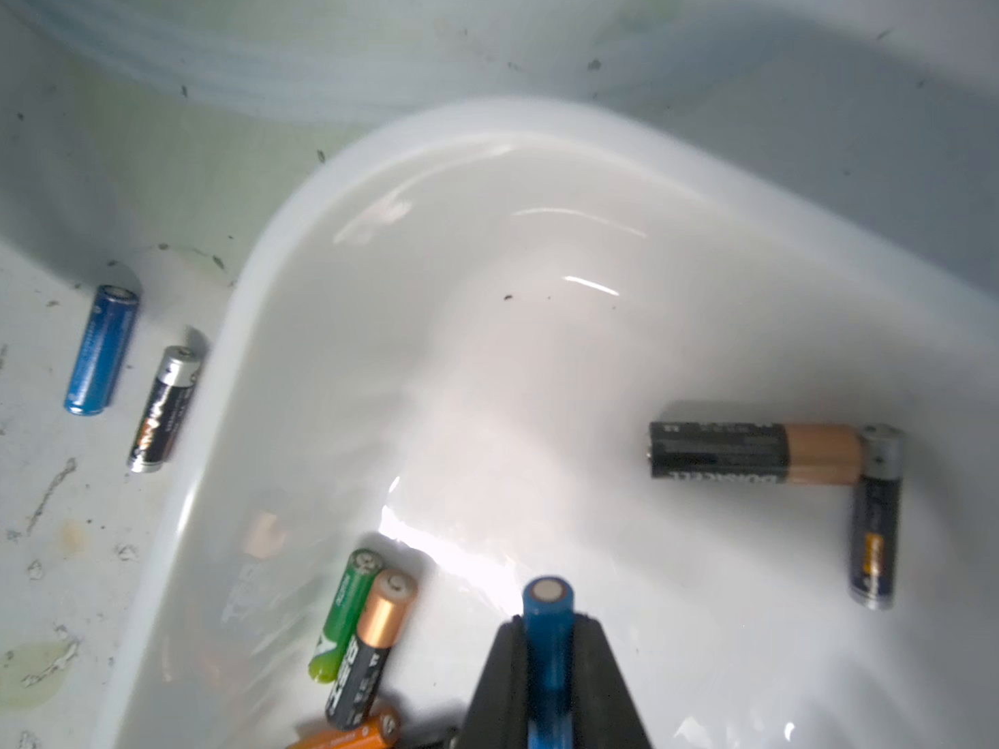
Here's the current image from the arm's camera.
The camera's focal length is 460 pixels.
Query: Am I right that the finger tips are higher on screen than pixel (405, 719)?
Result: Yes.
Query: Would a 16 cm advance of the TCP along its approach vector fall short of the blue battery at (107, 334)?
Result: no
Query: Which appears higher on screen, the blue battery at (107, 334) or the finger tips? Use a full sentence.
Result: The blue battery at (107, 334) is higher in the image.
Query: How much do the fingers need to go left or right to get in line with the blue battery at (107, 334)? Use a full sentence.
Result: The lateral shift required before the jaws line up with the blue battery at (107, 334) is 142 mm to the left.
